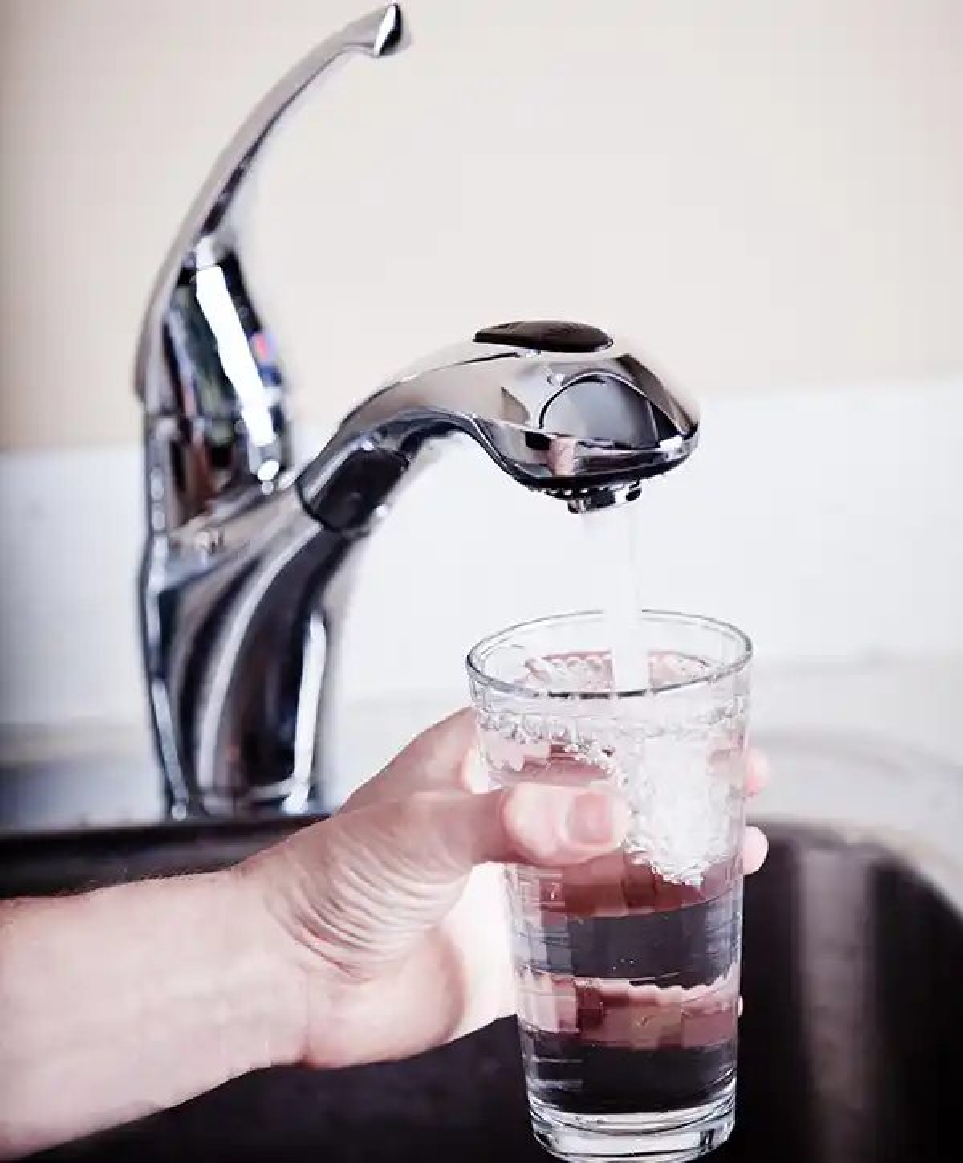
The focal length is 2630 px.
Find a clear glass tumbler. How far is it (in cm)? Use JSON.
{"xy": [637, 900], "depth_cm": 71.5}
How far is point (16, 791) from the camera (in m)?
0.974
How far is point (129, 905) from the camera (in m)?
0.859
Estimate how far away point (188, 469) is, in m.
0.897
